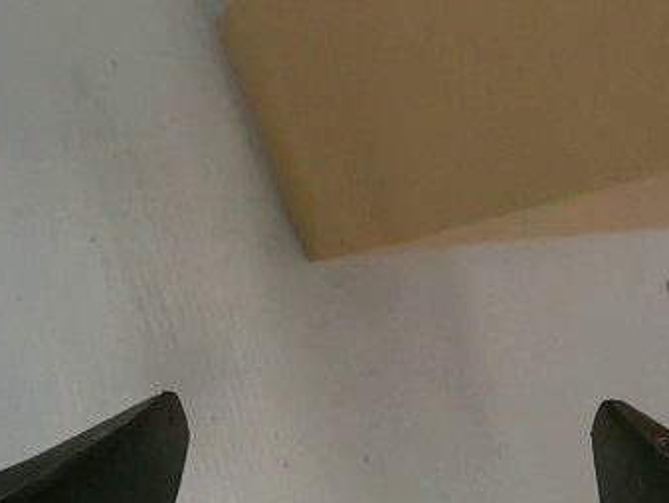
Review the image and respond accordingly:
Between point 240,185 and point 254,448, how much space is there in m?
0.112

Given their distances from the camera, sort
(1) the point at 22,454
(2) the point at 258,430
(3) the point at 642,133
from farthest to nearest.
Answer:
(2) the point at 258,430 > (1) the point at 22,454 > (3) the point at 642,133

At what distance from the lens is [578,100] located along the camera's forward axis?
0.530 feet

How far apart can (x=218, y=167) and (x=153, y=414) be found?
213mm

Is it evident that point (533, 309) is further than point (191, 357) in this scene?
Yes

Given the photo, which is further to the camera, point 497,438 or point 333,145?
point 497,438

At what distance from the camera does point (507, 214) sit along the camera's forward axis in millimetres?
200

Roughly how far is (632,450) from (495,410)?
10.27 inches

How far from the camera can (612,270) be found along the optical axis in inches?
15.76

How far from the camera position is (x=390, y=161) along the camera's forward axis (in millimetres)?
245

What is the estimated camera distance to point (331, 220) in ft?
1.000

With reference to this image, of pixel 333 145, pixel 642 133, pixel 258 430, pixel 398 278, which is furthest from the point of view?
pixel 398 278

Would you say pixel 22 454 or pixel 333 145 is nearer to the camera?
pixel 333 145

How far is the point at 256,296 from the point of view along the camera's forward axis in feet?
1.109

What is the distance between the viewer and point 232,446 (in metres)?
0.329

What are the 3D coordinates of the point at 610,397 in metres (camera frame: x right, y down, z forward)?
(0.147, 0.077, 0.395)

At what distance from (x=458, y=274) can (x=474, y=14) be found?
20.0cm

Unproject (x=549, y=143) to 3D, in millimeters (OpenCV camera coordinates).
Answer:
(49, -24, 174)

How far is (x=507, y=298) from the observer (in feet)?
1.243

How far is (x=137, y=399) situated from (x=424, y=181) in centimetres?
16.0

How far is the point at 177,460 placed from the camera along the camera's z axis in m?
0.146

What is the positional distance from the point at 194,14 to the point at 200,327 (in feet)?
0.426

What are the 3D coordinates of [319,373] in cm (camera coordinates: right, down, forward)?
(-0.6, 5.4, 34.4)
